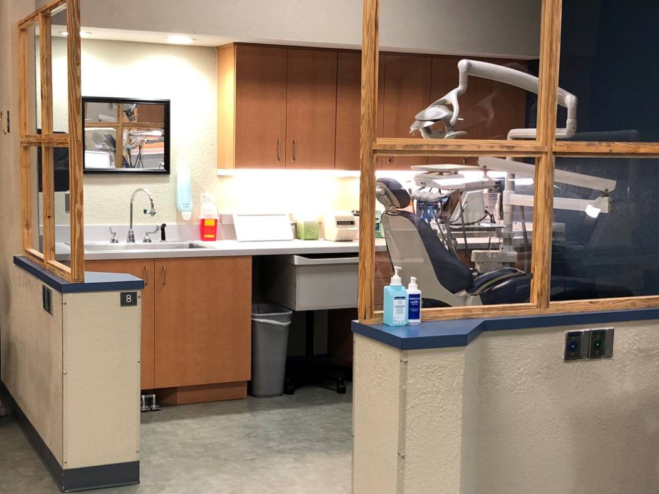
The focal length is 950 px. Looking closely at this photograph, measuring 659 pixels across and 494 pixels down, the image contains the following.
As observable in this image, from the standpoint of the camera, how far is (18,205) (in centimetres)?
472

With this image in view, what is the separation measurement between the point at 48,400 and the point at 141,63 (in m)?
2.28

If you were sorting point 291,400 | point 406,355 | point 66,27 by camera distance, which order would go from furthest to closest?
point 291,400 > point 66,27 > point 406,355

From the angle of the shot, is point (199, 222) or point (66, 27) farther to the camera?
point (199, 222)

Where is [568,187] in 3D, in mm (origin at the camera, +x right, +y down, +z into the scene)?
(822, -204, 3299)

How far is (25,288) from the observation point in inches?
179

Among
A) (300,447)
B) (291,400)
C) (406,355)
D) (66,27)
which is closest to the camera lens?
(406,355)

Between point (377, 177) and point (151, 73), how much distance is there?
3003 mm

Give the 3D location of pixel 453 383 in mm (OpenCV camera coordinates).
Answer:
(373, 412, 2871)

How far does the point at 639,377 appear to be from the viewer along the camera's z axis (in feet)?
11.2

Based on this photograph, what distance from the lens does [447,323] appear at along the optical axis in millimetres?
3020

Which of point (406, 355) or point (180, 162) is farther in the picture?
point (180, 162)

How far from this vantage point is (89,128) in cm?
549

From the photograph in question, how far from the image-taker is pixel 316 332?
20.3 feet

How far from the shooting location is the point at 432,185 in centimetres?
327

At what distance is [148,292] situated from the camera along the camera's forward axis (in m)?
5.11

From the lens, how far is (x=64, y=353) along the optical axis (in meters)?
3.80

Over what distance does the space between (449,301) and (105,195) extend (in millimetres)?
2997

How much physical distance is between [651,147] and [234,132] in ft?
9.06

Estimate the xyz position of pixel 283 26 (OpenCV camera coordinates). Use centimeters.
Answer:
(-26, -127, 547)

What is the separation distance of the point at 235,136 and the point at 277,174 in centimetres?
49

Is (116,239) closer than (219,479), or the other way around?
(219,479)

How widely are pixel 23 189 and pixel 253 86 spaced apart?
5.10ft
